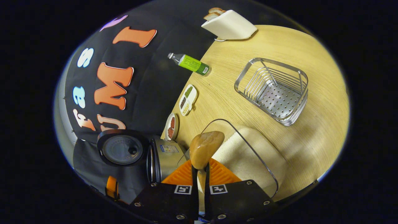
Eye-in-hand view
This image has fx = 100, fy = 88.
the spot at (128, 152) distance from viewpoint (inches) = 13.0
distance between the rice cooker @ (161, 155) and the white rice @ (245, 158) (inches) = 9.3
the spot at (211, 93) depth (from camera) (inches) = 14.8
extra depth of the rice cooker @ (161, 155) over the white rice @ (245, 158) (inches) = 4.4
